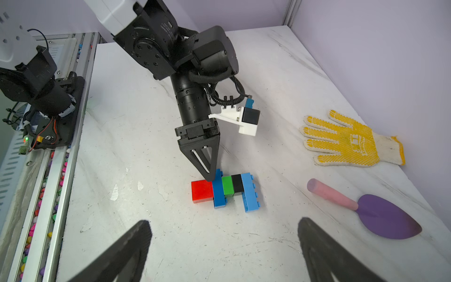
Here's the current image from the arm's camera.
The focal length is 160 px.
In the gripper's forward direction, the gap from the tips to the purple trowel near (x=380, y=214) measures 15.5 centimeters.
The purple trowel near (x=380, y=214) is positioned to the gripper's right.
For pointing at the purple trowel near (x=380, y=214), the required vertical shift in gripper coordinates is down.
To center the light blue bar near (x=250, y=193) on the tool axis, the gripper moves 4.9 centimeters to the right and 12.9 centimeters down.
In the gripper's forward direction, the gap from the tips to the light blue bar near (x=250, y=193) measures 15.9 centimeters.
